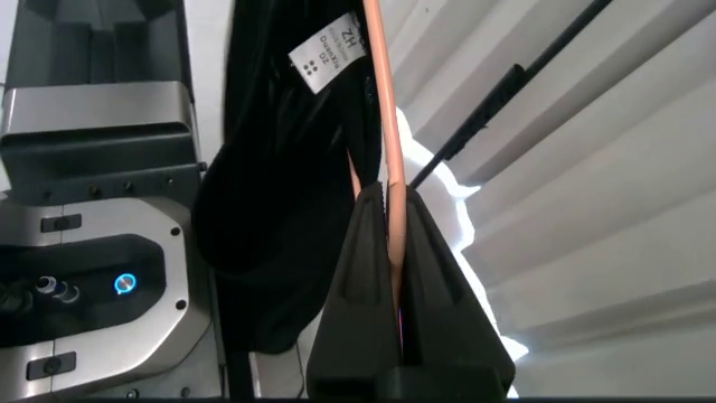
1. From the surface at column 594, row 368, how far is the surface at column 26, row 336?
50.6 inches
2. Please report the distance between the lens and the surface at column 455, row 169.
60.9 inches
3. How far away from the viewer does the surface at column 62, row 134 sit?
11.6 inches
